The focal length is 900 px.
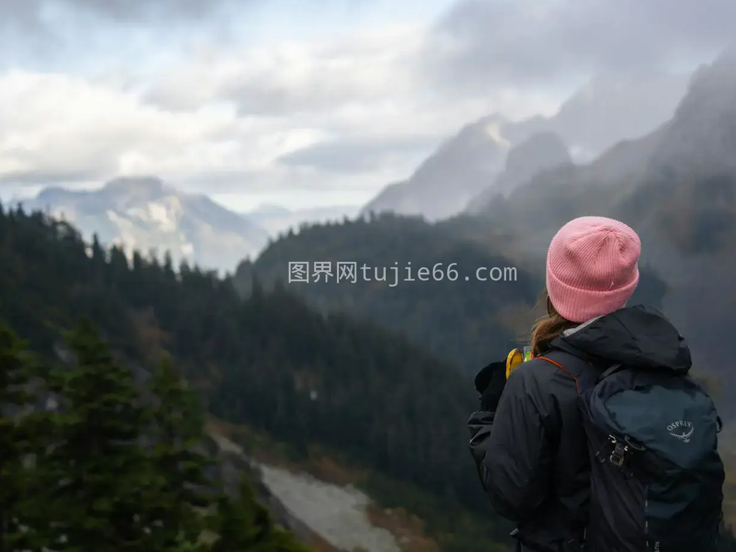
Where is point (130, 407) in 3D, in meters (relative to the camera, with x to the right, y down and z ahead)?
(-4.75, 2.65, 18.34)

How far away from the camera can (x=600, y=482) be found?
166 inches

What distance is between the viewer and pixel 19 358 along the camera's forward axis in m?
17.8

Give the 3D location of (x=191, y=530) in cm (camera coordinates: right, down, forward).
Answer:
(-339, 490, 1754)

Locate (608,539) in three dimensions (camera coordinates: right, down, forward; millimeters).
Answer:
(1121, 1227, 4183)

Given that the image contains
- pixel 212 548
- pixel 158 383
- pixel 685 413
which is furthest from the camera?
pixel 158 383

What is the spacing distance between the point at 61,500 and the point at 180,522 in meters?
2.46

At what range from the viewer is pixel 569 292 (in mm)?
4681

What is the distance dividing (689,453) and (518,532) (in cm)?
111

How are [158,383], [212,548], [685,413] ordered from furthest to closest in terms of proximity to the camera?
[158,383]
[212,548]
[685,413]

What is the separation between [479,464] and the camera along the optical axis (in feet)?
15.2

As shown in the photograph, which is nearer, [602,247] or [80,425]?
[602,247]

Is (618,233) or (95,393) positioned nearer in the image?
(618,233)

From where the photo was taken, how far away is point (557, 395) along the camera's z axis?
14.1ft

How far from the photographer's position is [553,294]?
4.75 m

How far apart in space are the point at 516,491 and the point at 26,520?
50.0ft

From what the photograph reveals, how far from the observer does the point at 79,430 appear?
17637mm

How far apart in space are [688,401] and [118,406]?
15552mm

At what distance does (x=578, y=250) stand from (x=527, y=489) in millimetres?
1228

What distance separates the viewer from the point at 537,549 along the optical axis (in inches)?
182

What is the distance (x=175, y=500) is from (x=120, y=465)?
5.70 ft

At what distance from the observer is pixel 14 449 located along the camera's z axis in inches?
689

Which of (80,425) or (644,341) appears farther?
(80,425)
